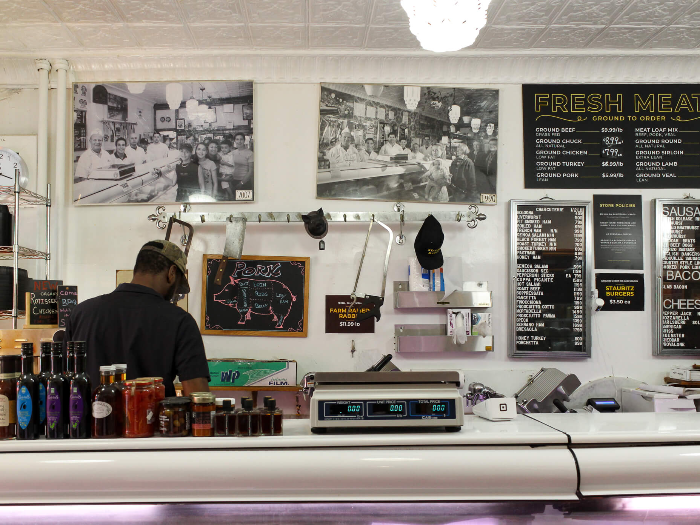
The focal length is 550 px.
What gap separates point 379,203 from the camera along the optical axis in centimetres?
402

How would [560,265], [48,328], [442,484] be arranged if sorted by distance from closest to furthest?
[442,484] < [48,328] < [560,265]

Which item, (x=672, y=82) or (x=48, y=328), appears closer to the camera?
(x=48, y=328)

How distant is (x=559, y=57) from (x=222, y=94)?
8.09ft

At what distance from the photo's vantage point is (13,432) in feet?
5.12

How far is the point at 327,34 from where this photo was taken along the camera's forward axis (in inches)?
146

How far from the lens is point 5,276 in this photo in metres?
3.49

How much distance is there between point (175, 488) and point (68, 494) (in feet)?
0.90

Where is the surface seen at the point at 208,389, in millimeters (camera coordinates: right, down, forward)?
(-695, 623, 2720)

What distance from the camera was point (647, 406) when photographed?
320 cm

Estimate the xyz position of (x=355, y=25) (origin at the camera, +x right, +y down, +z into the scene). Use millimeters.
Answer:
(37, -1538, 3590)

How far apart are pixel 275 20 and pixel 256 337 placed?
2125 millimetres

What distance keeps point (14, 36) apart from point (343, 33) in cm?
220

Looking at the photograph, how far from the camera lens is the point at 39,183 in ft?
12.9

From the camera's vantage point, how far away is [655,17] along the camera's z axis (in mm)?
3497

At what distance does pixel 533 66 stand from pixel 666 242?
159 cm

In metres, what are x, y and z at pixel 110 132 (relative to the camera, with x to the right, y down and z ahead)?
(-1.75, -0.95, 4.04)

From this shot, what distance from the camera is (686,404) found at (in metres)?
2.93

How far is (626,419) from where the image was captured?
1.76 meters

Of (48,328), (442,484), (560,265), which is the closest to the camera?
(442,484)

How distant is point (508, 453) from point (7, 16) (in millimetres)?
3829

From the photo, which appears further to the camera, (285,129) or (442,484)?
(285,129)
